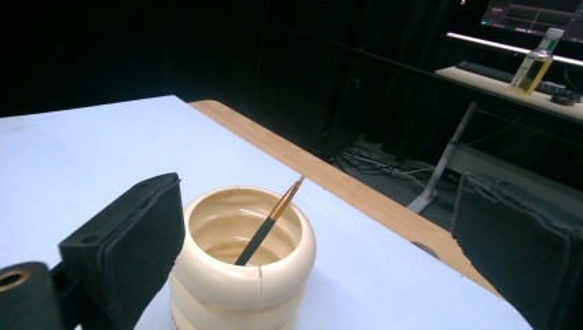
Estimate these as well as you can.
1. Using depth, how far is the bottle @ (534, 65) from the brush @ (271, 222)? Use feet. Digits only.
3.8
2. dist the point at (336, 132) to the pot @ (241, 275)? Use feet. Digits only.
5.3
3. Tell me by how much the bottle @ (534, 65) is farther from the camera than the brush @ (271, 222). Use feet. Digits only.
2.5
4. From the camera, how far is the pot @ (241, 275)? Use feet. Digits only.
0.6
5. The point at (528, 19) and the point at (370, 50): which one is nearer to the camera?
point at (528, 19)
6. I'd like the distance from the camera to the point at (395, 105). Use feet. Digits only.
6.7
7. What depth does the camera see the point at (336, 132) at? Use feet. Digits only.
5.7
